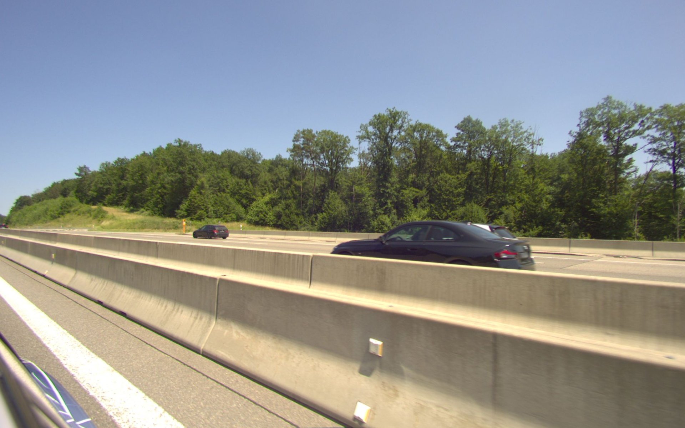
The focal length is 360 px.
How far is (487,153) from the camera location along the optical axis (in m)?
66.2

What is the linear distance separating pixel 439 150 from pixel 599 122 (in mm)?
25238

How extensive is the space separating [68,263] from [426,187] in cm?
5697

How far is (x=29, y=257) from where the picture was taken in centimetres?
1160

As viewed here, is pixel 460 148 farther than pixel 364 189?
No

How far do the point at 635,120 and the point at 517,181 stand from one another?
59.5ft

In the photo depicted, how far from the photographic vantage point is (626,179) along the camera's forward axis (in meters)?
48.6

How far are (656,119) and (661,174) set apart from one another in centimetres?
1112

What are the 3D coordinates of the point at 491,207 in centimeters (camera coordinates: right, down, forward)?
(2797, -94, 6438)

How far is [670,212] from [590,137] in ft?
43.0

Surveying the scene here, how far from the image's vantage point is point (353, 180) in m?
76.8

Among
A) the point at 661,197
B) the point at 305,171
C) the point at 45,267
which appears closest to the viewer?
the point at 45,267

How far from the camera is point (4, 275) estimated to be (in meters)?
10.0

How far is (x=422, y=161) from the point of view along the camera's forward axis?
6140cm

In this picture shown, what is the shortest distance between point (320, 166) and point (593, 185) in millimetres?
47651

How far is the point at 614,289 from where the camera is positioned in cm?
319

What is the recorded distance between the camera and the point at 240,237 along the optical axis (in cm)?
3228

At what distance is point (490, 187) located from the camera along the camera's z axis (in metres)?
67.0

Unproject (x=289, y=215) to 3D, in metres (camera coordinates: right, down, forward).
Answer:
(-9.29, 0.46, 69.74)

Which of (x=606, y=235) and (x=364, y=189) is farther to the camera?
(x=364, y=189)

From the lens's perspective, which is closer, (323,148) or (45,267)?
(45,267)

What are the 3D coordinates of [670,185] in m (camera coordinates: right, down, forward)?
(44.55, -3.56, 47.53)

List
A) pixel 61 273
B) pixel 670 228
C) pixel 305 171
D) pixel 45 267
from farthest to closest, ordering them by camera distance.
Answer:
pixel 305 171 > pixel 670 228 > pixel 45 267 > pixel 61 273
